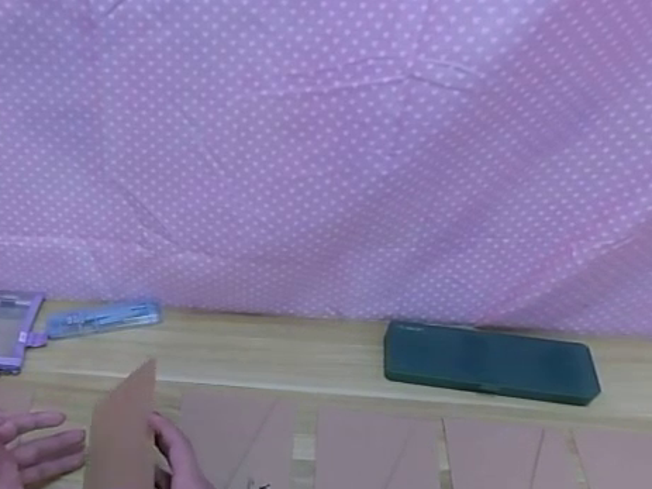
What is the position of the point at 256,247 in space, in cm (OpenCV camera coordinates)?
(-6.7, 0.3, 62.6)

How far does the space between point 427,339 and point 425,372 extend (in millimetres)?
39

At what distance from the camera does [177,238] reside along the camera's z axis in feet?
2.091

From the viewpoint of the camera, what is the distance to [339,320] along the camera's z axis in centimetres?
73.7

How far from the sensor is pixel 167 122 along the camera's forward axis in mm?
580

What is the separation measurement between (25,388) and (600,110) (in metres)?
0.572

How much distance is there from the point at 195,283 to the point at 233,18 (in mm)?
284

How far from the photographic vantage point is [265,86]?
559mm

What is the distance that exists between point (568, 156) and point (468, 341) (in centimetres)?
21.0

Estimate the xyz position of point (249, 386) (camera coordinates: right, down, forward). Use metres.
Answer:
(-0.074, 0.155, 0.632)

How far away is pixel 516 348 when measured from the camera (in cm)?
69.0

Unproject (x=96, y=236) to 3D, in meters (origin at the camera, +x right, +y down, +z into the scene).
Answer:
(-0.232, -0.011, 0.637)

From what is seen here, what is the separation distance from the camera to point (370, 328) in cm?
73.5

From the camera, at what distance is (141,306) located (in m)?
0.685

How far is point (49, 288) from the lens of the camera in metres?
0.671

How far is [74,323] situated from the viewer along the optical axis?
0.655 metres
